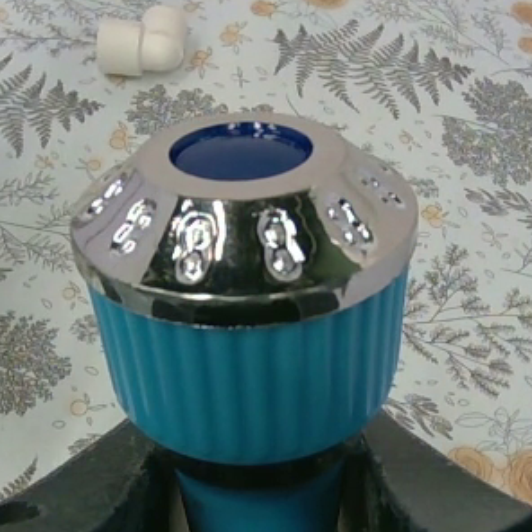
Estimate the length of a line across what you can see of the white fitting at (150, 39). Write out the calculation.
True size ~ 6.2 cm
Opposite edges: (96, 49), (185, 34)
Apparent size = sqrt((185 - 96)**2 + (49 - 34)**2) = 90 px
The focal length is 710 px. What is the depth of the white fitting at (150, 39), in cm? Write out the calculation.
Distance from the camera = focal length * true size / apparent size = 710 * 6.2 / 90 = 48.9 cm
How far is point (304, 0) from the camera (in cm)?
56.6
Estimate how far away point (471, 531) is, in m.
0.064
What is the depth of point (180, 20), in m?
0.499
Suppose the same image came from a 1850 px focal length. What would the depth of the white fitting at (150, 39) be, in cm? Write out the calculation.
Distance from the camera = focal length * true size / apparent size = 1850 * 6.2 / 90 = 127.4 cm
